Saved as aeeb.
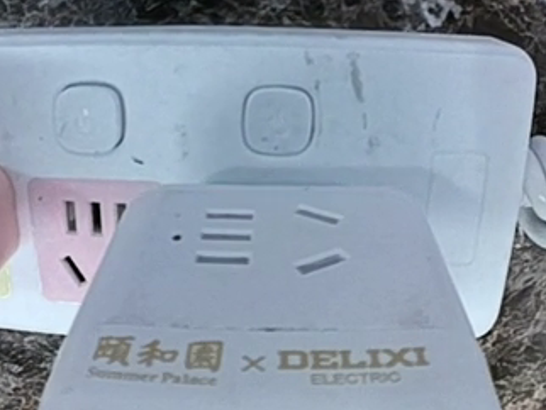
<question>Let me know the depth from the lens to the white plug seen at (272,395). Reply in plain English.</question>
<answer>Around 6.2 cm.</answer>
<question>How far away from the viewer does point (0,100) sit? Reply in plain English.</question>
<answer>Somewhere near 12.0 cm.</answer>
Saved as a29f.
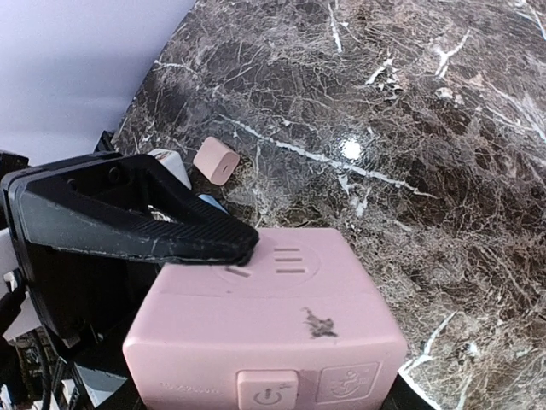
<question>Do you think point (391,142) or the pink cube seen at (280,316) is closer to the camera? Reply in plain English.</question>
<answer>The pink cube seen at (280,316) sits closer.</answer>
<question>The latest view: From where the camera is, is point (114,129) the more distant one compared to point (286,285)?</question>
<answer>Yes.</answer>
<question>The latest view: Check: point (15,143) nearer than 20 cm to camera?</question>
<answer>No.</answer>
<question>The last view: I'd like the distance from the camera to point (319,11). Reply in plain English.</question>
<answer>About 30.7 cm from the camera.</answer>
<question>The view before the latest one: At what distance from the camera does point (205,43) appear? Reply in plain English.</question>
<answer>That's 11.8 cm.</answer>
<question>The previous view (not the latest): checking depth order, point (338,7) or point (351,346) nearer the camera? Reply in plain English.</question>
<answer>That's point (351,346).</answer>
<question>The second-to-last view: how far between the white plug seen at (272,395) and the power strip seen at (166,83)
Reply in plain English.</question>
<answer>Somewhere around 7.8 cm.</answer>
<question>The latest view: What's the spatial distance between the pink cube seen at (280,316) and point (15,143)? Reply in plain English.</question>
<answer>66.1 cm or so.</answer>
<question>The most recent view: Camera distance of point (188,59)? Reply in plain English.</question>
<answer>It's 43.6 cm away.</answer>
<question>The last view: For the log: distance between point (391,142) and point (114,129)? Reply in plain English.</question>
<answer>Just about 56.1 cm.</answer>
